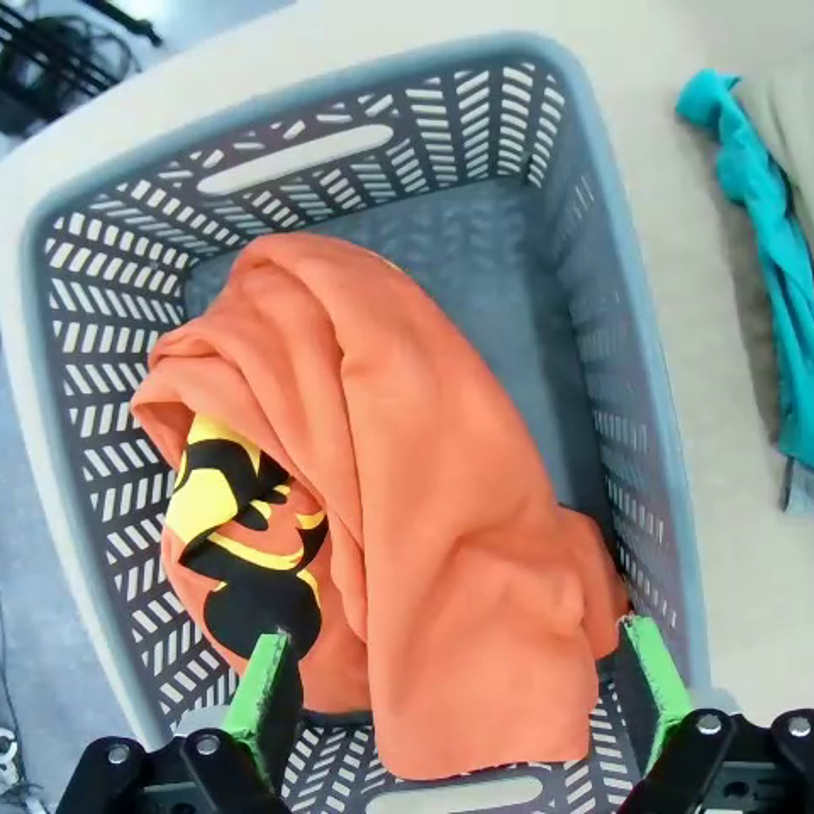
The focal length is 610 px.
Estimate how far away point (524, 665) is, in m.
0.245
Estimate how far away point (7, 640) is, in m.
1.361
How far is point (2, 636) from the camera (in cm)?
136.2
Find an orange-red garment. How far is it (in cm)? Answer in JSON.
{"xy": [401, 511], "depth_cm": 22.5}
